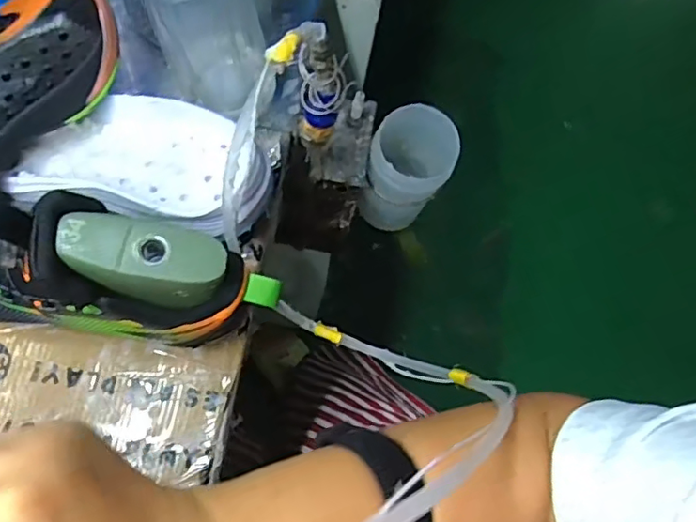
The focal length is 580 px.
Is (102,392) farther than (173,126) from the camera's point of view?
No

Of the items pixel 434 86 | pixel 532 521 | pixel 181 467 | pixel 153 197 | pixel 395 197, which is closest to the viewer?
pixel 532 521

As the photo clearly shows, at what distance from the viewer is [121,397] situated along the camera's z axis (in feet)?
1.200

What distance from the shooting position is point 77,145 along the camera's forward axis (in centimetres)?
40.8

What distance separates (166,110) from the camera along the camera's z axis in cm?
40.4

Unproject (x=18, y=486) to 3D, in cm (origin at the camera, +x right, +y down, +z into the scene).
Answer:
(-9.1, 6.2, 14.7)

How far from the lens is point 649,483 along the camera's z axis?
0.226 meters

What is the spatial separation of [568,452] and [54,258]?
0.835ft

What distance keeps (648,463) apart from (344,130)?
1.269ft

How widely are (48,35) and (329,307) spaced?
98.2cm

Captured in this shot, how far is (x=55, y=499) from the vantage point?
15.3 cm

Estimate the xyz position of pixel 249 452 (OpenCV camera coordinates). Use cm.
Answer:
(-11.2, 21.8, 63.4)

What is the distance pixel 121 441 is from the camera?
35.6 cm

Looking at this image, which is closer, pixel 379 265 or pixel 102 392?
pixel 102 392

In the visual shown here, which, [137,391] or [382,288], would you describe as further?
[382,288]

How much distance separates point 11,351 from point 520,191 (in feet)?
6.867

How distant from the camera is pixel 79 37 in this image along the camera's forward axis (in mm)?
403

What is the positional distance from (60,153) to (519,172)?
6.665ft

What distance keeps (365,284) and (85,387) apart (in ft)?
3.211

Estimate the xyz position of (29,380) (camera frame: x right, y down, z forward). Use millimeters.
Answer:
(-213, 80, 363)

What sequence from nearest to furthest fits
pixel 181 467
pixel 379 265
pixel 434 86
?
pixel 181 467, pixel 379 265, pixel 434 86

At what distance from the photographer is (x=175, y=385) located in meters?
0.373

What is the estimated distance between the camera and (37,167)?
1.300 feet
